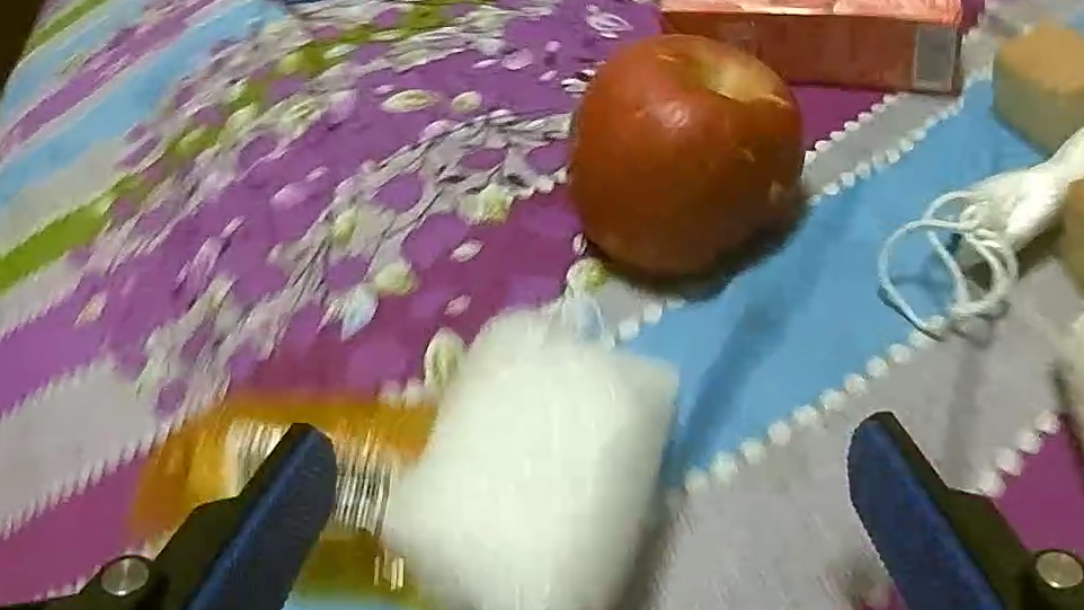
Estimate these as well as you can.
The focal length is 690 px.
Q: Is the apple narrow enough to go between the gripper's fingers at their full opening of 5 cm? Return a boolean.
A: false
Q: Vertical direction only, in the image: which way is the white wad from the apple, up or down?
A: down
